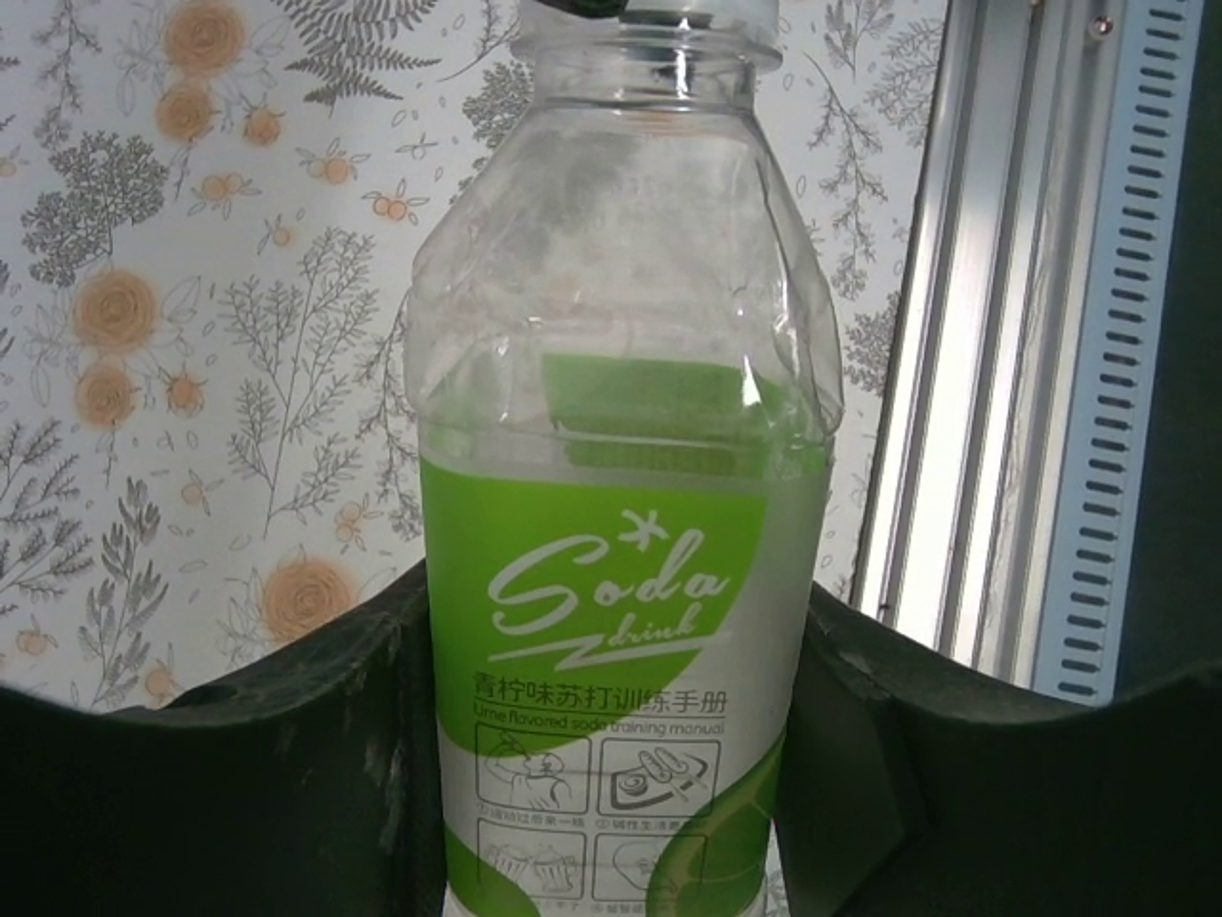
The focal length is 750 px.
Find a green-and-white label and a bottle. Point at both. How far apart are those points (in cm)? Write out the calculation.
Green-and-white label: at (617, 621), depth ≈ 8.7 cm
Bottle: at (621, 325), depth ≈ 8.3 cm
Gap across the image ≈ 3.4 cm
Depth gap = 8.7 − 8.3 = 0.4 cm
Total distance = √(gap across the image² + depth gap²) = √(3.4² + 0.4²) = 3.4 cm
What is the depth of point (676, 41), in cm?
8.5
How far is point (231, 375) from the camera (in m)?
0.362
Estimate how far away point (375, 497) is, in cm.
35.9
